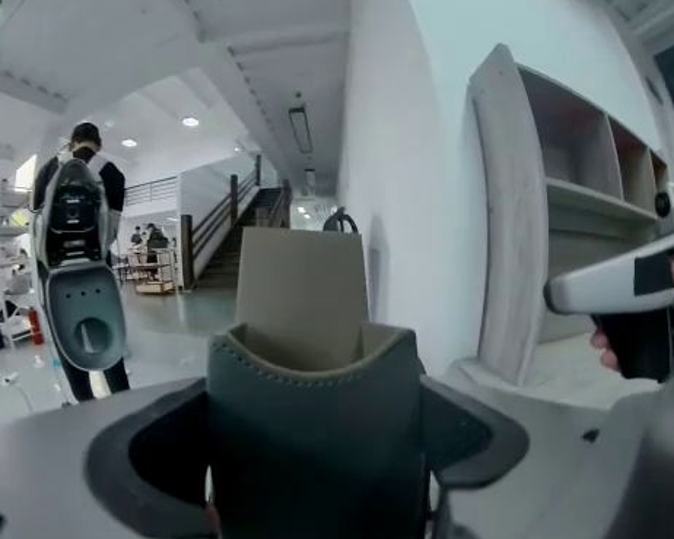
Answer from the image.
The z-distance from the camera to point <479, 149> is 0.363 metres.
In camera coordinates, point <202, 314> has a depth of 2.009 metres.
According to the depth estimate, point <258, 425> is 0.077 metres from the camera.
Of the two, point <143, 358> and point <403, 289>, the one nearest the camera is point <403, 289>.
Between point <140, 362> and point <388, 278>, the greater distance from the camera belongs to point <140, 362>.
